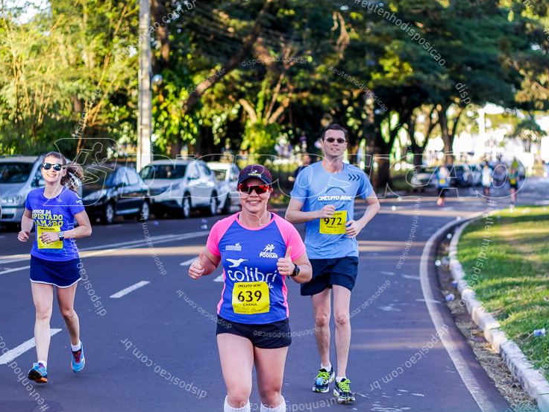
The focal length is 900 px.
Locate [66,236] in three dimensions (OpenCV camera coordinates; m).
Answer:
(-1.65, 0.25, 7.21)

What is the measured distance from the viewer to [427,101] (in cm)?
5052

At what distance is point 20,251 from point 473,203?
27787 mm

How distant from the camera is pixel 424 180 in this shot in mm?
59368

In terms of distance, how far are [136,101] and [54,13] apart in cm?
491

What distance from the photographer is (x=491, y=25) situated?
47191mm

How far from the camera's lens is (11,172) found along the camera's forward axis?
2319cm

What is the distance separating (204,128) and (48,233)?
37.3 meters

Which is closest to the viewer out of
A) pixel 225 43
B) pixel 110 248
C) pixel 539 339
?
pixel 539 339

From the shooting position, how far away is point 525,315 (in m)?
9.85

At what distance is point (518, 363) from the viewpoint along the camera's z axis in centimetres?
774

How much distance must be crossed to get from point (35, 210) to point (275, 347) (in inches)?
121

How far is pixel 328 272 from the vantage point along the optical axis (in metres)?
7.06

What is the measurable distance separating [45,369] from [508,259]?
10630mm

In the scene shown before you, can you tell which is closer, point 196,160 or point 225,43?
point 196,160

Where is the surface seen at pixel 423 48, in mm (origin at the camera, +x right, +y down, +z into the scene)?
(7273, -7711, 44106)

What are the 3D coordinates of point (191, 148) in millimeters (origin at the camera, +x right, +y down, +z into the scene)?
(-3734, -2563, 40625)

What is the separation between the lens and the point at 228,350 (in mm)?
5029

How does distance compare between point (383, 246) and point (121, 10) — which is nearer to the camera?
point (383, 246)

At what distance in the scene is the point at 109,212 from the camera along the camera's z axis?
81.0 ft

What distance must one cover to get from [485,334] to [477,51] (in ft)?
125

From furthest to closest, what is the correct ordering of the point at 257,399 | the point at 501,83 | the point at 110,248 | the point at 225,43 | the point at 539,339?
1. the point at 501,83
2. the point at 225,43
3. the point at 110,248
4. the point at 539,339
5. the point at 257,399

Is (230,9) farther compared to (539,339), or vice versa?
(230,9)
